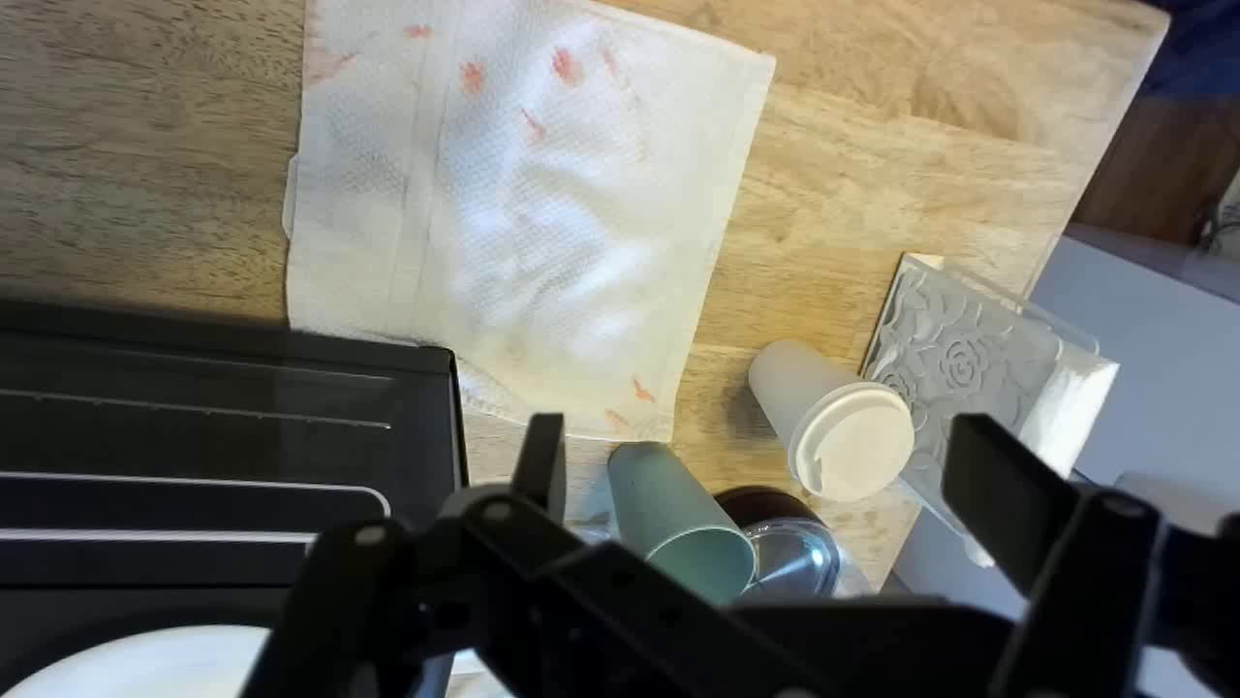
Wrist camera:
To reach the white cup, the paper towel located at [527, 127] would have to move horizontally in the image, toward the right.
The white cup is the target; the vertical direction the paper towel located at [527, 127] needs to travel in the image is down.
